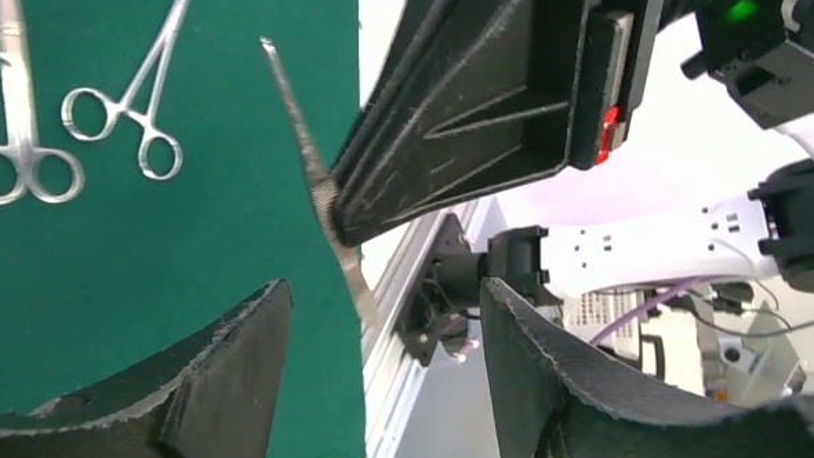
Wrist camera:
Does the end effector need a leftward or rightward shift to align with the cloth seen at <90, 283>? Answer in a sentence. Relative to the gripper, the cloth seen at <90, 283> is on the left.
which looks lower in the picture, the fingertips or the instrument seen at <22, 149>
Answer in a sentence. The fingertips are lower in the picture.
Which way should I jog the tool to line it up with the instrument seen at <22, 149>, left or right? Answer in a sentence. With the gripper as reference, the instrument seen at <22, 149> sits to the left.
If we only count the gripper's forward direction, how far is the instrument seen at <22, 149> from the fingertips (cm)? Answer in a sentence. The gripper's remaining advance to be level with the instrument seen at <22, 149> is 11.7 centimetres.
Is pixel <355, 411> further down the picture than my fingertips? Yes.
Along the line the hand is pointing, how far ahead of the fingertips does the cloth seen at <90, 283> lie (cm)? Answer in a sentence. Along the gripper's pointing direction, the cloth seen at <90, 283> lies ahead of the fingertips by 7.7 centimetres.
